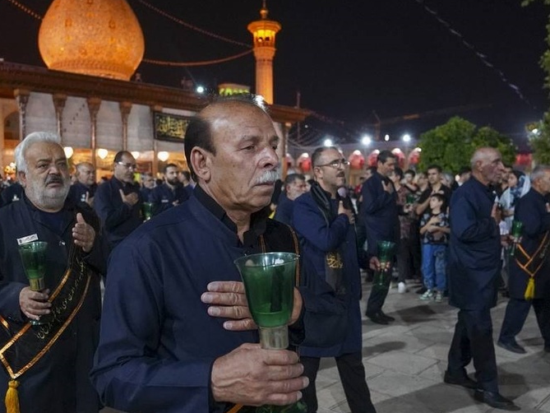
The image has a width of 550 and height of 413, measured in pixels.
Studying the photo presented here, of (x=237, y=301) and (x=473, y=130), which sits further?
(x=473, y=130)

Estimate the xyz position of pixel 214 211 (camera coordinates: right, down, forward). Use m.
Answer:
(-0.19, 0.02, 1.64)

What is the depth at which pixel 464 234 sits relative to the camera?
4.83 m

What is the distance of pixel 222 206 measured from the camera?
1656 millimetres

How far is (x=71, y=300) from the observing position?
273 centimetres

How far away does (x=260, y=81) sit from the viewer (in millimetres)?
38064

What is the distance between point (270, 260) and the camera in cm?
126

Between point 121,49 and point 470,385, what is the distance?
91.5 ft

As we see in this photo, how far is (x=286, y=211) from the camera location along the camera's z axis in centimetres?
471

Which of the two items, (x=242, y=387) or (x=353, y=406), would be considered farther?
(x=353, y=406)

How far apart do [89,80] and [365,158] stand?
1144 inches

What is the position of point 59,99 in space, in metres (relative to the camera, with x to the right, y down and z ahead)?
(-9.17, -4.52, 22.61)

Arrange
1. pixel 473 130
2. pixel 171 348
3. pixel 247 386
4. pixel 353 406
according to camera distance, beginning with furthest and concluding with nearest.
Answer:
pixel 473 130, pixel 353 406, pixel 171 348, pixel 247 386

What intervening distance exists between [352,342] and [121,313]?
9.10 feet

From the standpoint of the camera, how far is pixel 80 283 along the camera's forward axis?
2802 millimetres

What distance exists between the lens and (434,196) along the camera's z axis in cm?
896

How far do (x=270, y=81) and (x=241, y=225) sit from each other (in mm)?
37659

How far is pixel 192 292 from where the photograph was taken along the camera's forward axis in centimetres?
153

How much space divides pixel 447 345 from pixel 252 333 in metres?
5.39

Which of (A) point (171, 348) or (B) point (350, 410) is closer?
(A) point (171, 348)

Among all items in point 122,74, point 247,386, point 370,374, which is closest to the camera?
point 247,386

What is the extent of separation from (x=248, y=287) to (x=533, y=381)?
5.03 metres

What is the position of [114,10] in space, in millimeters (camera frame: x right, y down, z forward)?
(-8770, -10700, 29096)
